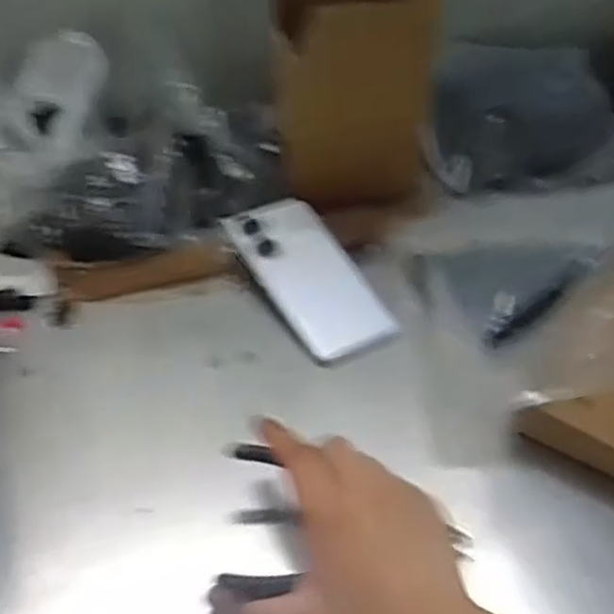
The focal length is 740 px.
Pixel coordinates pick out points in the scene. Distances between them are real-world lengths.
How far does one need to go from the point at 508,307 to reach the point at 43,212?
1.326ft

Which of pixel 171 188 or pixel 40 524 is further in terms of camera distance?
pixel 171 188

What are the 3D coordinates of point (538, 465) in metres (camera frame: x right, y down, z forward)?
(0.154, 0.105, 0.498)

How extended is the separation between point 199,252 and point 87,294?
10.1 cm

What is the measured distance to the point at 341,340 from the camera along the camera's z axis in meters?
0.586

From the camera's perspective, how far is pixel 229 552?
57.8 cm

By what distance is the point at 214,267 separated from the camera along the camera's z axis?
637mm

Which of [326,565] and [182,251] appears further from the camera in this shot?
[182,251]

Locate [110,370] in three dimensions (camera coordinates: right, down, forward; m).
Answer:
(-0.164, 0.052, 0.620)

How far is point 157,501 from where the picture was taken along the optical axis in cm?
59.5

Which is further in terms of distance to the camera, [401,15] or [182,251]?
[401,15]

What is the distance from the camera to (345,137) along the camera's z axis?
0.783 meters

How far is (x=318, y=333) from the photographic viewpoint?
1.938ft

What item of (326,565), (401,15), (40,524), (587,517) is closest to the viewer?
(326,565)

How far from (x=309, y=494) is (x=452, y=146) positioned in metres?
0.541

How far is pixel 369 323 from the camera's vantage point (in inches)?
23.22

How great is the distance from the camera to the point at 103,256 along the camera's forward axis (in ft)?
2.118

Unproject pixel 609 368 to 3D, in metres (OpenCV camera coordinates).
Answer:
(0.222, 0.044, 0.545)

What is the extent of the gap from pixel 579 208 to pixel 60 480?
18.31 inches

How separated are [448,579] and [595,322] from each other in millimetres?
246

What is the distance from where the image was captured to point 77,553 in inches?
22.50

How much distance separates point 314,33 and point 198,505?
496 mm

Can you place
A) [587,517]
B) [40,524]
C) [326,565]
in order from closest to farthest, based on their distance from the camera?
[326,565], [587,517], [40,524]
